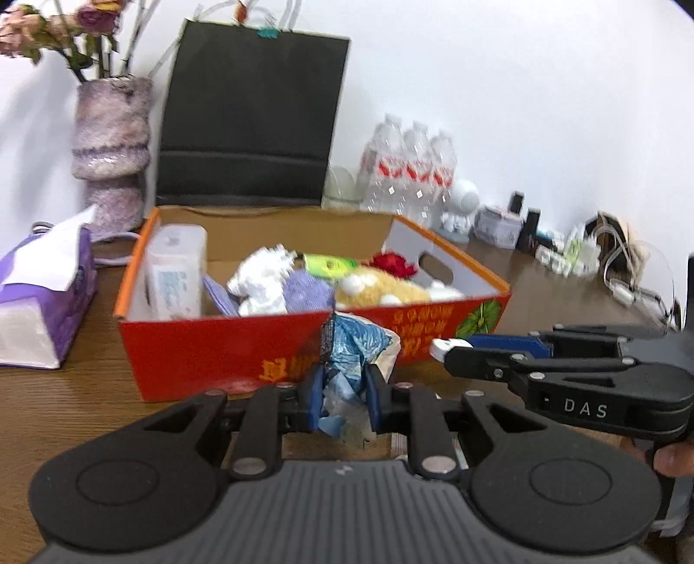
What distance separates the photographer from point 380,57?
0.487m

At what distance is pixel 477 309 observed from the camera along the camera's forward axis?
269mm

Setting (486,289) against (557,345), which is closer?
(557,345)

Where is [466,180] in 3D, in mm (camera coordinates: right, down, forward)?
(286, -261, 693)

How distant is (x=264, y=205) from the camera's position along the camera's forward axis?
459mm

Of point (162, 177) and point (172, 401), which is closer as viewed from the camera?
point (172, 401)

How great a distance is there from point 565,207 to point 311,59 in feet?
2.987

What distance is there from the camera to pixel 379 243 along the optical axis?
1.537 feet

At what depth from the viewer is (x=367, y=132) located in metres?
0.564

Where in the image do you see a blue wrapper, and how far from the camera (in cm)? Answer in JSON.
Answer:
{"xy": [353, 347], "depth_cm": 14.7}

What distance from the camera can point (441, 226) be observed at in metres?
0.689

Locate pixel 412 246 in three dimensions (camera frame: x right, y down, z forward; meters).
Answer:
(0.090, -0.061, 0.425)

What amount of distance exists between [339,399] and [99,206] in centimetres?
46.0

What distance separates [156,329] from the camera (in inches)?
6.17

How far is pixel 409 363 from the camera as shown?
0.888ft

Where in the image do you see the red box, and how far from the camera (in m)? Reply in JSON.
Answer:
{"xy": [195, 347], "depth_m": 0.174}

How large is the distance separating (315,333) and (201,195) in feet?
1.065

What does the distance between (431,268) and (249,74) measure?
363 millimetres

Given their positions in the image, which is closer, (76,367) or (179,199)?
(76,367)
